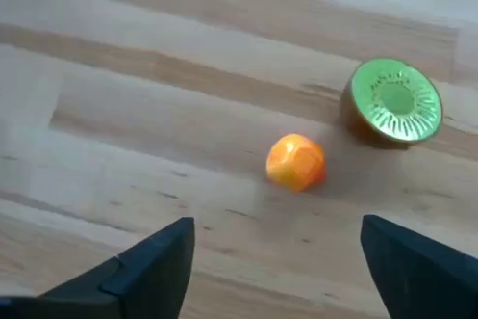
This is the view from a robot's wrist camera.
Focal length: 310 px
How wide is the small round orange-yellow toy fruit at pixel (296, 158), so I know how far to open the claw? Around 1.3 inches.
